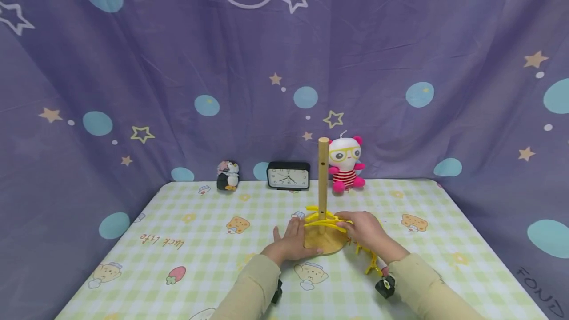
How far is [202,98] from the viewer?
24.65 inches

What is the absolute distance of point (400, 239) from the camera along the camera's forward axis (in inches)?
22.10

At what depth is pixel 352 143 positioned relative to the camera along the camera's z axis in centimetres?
67.2

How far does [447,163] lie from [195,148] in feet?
2.749

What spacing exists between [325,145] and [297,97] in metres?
0.310

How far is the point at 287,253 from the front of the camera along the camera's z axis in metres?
0.461

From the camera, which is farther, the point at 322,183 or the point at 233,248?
the point at 233,248

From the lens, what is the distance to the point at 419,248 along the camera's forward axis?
534 mm

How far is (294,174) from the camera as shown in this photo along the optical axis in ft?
2.347

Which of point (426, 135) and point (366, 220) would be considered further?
point (426, 135)

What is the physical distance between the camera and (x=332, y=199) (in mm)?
692

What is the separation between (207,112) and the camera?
656 millimetres

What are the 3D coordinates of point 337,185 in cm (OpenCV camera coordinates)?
(15.7, 9.4, 70.2)

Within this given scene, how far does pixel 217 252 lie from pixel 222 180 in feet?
0.834

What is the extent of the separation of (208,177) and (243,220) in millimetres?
279

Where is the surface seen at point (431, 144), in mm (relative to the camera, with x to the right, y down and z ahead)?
(435, -54, 651)

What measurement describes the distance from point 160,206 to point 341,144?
639 millimetres

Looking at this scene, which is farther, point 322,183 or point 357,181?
point 357,181

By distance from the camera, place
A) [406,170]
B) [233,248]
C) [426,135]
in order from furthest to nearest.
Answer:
[406,170] → [426,135] → [233,248]

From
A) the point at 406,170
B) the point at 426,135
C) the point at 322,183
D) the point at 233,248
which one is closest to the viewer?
the point at 322,183

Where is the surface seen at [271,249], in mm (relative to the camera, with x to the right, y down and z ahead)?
(-42, 218, 467)

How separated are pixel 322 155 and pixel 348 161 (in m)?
0.298

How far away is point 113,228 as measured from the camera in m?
0.594
